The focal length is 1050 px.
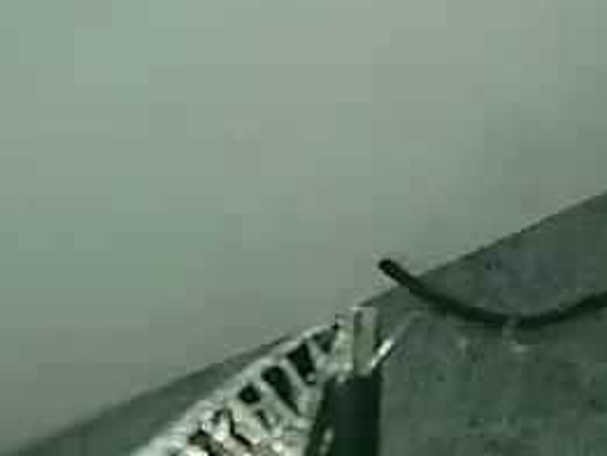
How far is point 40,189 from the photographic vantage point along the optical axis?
14.20 inches

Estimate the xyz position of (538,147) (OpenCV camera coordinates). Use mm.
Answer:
(68, -23, 300)

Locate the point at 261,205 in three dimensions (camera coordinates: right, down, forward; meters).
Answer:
(-0.013, -0.007, 0.347)

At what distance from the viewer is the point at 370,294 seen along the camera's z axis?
0.378 meters

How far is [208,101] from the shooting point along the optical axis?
1.014 ft

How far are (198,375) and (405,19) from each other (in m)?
0.224

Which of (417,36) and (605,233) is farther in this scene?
(605,233)

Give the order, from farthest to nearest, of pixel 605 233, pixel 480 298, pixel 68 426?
1. pixel 68 426
2. pixel 480 298
3. pixel 605 233

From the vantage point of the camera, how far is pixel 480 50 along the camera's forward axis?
0.271 metres

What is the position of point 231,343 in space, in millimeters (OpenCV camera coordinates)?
(-27, 44, 424)

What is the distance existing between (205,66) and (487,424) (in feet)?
0.426

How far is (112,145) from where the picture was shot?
33.4 centimetres

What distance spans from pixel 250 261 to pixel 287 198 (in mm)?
41

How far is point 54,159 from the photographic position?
34.6 centimetres

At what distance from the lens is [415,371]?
1.135 ft

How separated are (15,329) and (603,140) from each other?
257 mm

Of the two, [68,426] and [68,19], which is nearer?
[68,19]

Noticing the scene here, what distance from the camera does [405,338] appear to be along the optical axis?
0.359m

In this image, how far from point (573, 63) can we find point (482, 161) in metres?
0.049

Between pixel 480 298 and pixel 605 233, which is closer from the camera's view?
pixel 605 233

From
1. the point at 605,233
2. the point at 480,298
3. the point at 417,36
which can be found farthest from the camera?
the point at 480,298

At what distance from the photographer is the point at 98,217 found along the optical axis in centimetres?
36.8

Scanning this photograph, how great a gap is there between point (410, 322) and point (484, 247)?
0.037m
